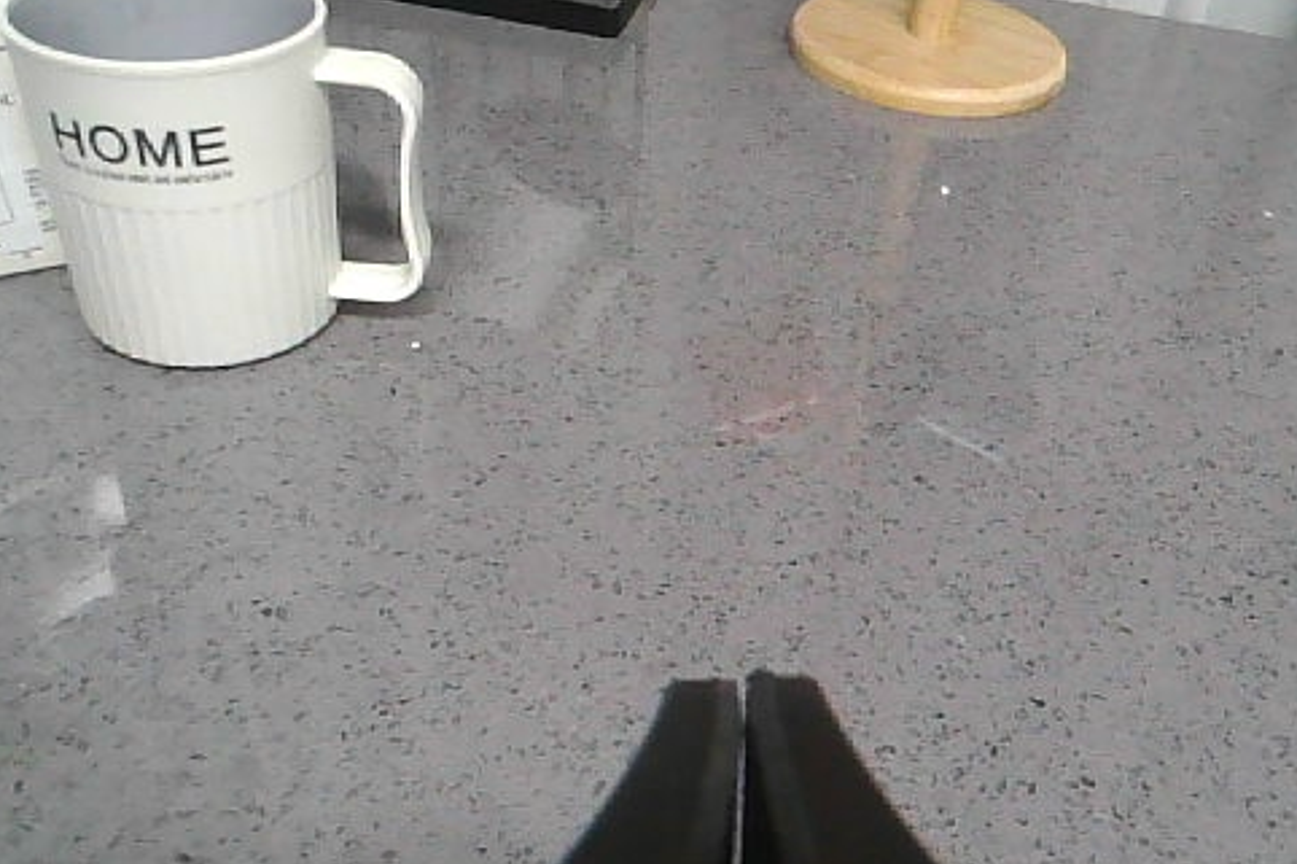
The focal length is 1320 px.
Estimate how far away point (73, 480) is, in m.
0.352
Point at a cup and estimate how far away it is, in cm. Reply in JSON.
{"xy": [173, 71], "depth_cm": 33.9}
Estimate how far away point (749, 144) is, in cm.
55.8
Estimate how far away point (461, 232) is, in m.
0.474
